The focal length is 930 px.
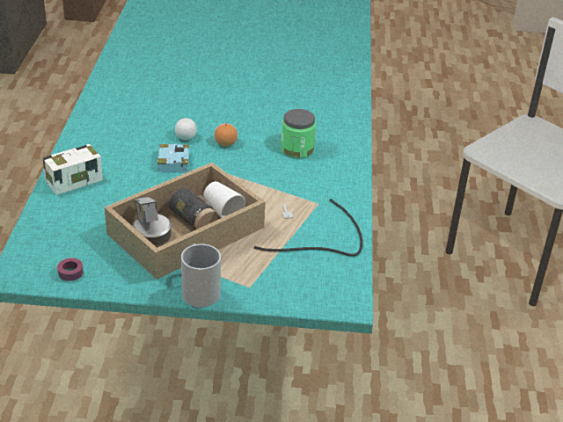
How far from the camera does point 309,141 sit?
237.7cm

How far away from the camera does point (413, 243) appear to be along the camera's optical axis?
3.579 meters

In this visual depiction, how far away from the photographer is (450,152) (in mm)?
4112

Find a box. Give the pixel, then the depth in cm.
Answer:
(146, 209), 204.7 cm

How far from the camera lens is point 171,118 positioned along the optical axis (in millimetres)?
2533

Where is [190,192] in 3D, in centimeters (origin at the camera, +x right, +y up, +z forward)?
(-21.0, 4.2, 214.9)

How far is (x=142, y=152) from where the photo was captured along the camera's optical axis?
2.392 meters

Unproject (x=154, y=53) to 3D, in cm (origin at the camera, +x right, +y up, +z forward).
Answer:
(-38.6, 47.9, 282.9)

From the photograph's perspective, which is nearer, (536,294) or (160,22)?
(160,22)

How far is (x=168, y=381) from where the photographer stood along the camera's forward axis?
295.7cm

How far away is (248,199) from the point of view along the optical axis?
84.57 inches

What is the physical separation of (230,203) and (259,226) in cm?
8.7

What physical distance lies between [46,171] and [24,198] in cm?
153.2

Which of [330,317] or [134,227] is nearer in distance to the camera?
[330,317]

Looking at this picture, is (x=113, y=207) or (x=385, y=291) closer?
(x=113, y=207)

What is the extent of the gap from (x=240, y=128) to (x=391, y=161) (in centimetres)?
163.7

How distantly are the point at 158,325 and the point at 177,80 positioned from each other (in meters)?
0.901

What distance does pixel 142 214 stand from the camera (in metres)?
2.045
